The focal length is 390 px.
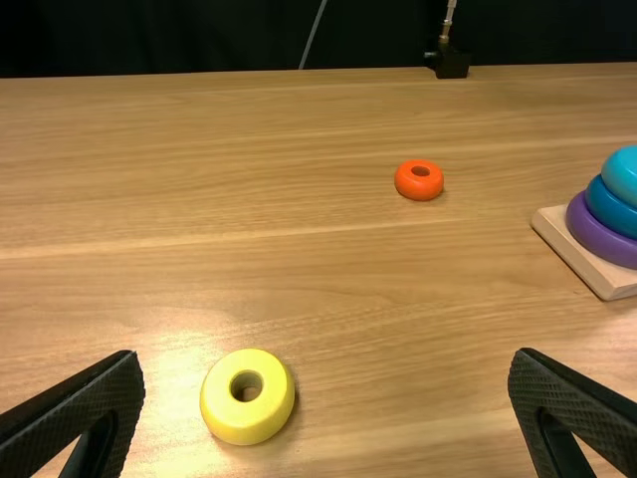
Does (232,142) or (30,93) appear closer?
(232,142)

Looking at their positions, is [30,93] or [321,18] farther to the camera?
[321,18]

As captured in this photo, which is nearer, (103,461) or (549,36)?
(103,461)

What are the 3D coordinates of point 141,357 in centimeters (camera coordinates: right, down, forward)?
(-10.6, 7.1, 22.8)

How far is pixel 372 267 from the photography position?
0.286 meters

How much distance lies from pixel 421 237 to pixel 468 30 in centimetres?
56.4

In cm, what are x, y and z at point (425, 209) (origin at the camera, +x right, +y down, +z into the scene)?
(9.0, -2.4, 33.7)

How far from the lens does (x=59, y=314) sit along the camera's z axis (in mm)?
249

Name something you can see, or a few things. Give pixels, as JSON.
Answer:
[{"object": "yellow ring", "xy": [223, 409]}]

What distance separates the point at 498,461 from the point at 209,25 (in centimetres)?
69.1

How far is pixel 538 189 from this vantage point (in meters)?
0.364

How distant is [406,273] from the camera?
28.2 cm

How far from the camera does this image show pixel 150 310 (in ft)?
0.830

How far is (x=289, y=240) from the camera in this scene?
1.002 feet

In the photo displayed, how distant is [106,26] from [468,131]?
22.86 inches

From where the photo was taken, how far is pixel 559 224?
296mm

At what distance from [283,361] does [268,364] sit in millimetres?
26

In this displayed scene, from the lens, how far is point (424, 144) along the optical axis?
0.419 m
